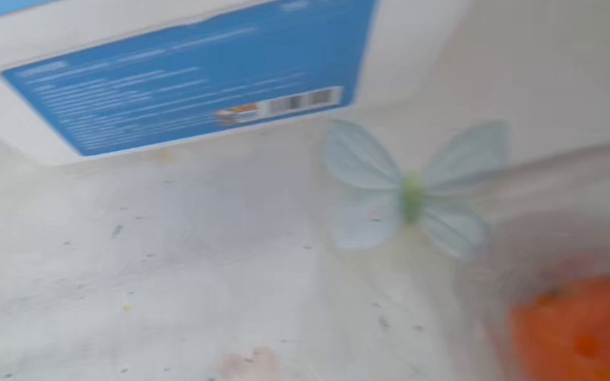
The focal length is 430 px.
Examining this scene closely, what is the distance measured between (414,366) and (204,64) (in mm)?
192

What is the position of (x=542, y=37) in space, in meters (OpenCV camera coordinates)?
(0.144, -0.092, 0.343)

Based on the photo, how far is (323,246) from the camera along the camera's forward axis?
0.941 feet

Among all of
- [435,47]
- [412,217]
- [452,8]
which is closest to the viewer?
[452,8]

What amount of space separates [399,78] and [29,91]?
0.220 metres

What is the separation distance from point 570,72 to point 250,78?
205mm

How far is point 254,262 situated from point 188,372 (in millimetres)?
76

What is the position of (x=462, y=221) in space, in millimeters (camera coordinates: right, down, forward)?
(86, 18, 296)

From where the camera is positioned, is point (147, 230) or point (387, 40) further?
point (147, 230)

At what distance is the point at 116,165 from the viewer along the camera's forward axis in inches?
11.83

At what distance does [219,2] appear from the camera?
18.9cm

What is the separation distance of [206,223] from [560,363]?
7.35 inches

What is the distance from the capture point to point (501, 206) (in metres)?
0.300

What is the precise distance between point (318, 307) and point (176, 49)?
162mm

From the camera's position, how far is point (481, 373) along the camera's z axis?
26.7cm

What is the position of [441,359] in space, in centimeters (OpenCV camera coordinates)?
(6.9, 8.6, 26.8)

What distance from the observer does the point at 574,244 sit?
29.4 cm

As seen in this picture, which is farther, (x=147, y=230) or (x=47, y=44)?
(x=147, y=230)

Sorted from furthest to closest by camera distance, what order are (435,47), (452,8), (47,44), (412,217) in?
(412,217) → (435,47) → (452,8) → (47,44)

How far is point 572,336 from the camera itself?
0.715 feet

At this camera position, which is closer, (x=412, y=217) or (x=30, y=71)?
(x=30, y=71)

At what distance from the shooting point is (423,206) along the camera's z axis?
29.8cm

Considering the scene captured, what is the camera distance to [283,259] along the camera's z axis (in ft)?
0.928
